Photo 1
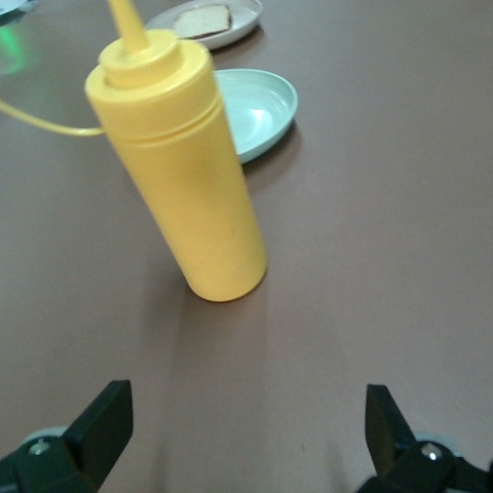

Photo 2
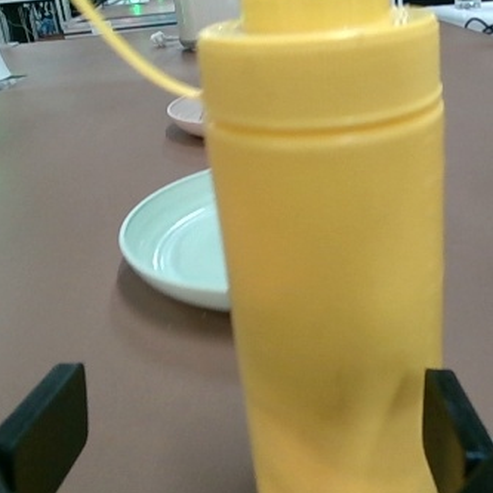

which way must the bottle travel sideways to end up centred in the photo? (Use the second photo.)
Left
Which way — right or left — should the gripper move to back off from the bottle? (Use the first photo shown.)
Right
